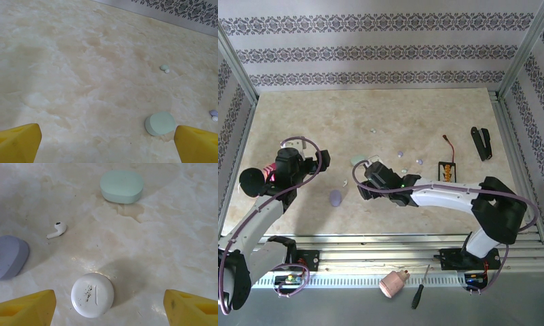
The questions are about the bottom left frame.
wrist cam: the mint case seen at (121, 186) above or below the jaws' center line, how far
[m] Answer in a sentence.
=> For the arm to point straight at the mint case seen at (121, 186), its up/down shift in the gripper's own frame is 0.066 m up.
To get the tool pointing straight at the white earbud seen at (60, 228), which way do I go and by how much, in m? Answer in a sentence.
=> The in-plane displacement between the gripper axis and the white earbud seen at (60, 228) amounts to 0.066 m to the left and 0.014 m up.
How far is the lilac case seen at (12, 255) laterally from where the fingertips are, in m? Answer in a sentence.
=> The off-center distance of the lilac case seen at (12, 255) from the gripper centerline is 0.118 m to the left.
In image terms, is the white round charging case seen at (92, 295) left of the end effector?
=> yes
Camera view: the mint case seen at (121, 186) left or right of the gripper? Answer in a sentence.
=> With the gripper as reference, the mint case seen at (121, 186) sits to the right.
how far till the fingertips are even with the white earbud seen at (60, 228)
[m] Answer in a sentence.
=> Along the gripper's pointing direction, the white earbud seen at (60, 228) lies ahead of the fingertips by 0.108 m.
